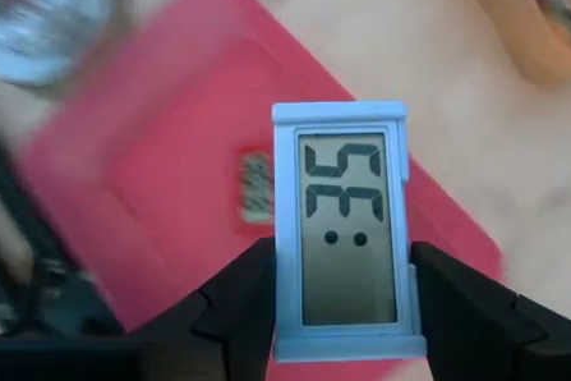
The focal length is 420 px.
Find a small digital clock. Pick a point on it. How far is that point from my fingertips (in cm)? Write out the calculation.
Where the fingertips would meet: at (342, 258), depth ≈ 11.0 cm
Small digital clock: at (341, 225), depth ≈ 10.5 cm
Ahead = object depth − fingertip depth = 10.5 − 11.0 = -0.5 cm
Right of the fingertips ≈ -0.1 cm
Down from the fingertips ≈ -0.9 cm
Total distance = √(ahead² + right² + down²) = √((-0.5)² + (-0.1)² + (-0.9)²) = 1.0 cm
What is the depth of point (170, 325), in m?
0.06
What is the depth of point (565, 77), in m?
0.28
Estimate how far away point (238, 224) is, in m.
0.31
